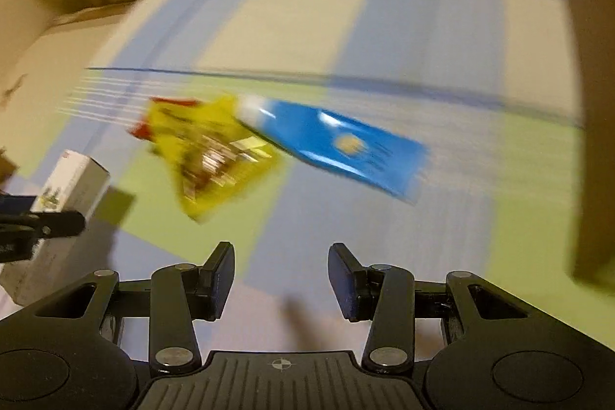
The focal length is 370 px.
From end to end, how long is the blue tube? Reply in plain English.

The maximum extent of the blue tube is roughly 5.4 inches.

What's the depth of the yellow snack packet @ (212, 155) in this frame? Reply in plain English.

From the viewpoint of this photo, the yellow snack packet @ (212, 155) is 10.6 inches away.

I want to know how far the blue tube is from the camera. Reply in plain English.

The blue tube sits 9.4 inches from the camera.

how far apart the yellow snack packet @ (212, 155) and the blue tube @ (389, 161)
Reply in plain English.

Measured in 3D, the distance from the yellow snack packet @ (212, 155) to the blue tube @ (389, 161) is 5.0 inches.

